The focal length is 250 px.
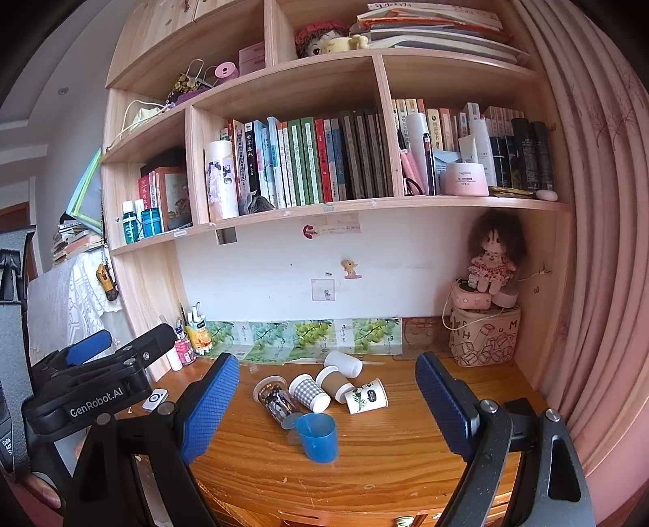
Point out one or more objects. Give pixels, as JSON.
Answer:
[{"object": "pink curtain", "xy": [600, 283]}]

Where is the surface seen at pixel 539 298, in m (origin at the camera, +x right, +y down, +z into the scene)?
(0.517, 0.030, 0.450)

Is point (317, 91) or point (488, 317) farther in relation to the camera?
point (488, 317)

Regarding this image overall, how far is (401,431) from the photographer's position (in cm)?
44.6

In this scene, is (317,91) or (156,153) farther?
(156,153)

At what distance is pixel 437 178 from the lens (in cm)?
37.8

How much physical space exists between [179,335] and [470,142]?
96.1 cm

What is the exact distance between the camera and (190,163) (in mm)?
405

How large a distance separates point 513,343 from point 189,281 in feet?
3.614

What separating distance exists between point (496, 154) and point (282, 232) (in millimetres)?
610

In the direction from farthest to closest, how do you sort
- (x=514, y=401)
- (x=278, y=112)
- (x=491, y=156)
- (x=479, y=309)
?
(x=479, y=309), (x=278, y=112), (x=514, y=401), (x=491, y=156)

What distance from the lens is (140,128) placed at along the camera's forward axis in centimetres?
37.8

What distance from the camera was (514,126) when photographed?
0.323 metres

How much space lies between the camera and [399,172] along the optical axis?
356 millimetres

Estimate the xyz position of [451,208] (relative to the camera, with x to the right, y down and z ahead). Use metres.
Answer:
(0.344, -0.218, 0.616)

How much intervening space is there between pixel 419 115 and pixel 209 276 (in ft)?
2.621

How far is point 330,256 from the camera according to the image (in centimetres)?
72.3

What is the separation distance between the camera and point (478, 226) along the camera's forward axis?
59.5cm
